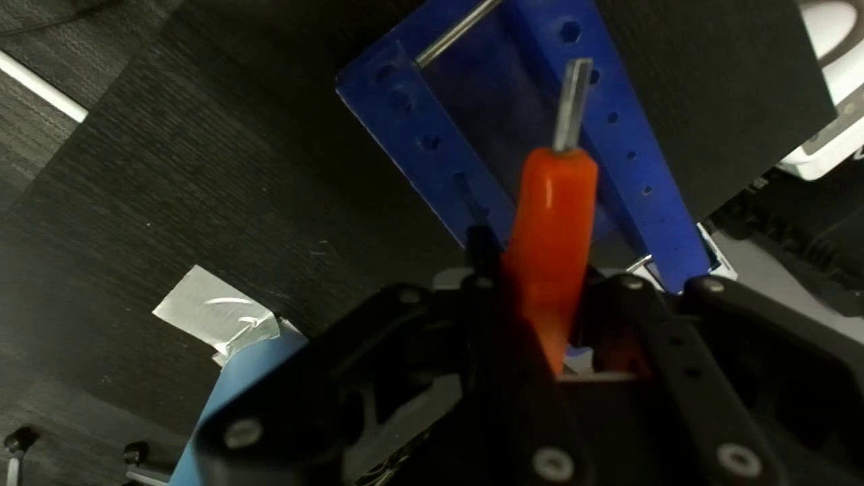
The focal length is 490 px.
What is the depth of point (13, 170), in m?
1.152
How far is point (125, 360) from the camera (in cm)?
33.5
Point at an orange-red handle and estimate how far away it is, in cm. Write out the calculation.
Position in the image: (550, 240)
Edge pixels: (508, 247), (587, 265)
Apparent size = sqrt((587 - 508)^2 + (265 - 247)^2) = 81 px
True size: about 2.2 cm
Distance = focal length * true size / apparent size = 490 * 2.2 / 81 = 13.3 cm
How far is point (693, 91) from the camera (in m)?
0.295
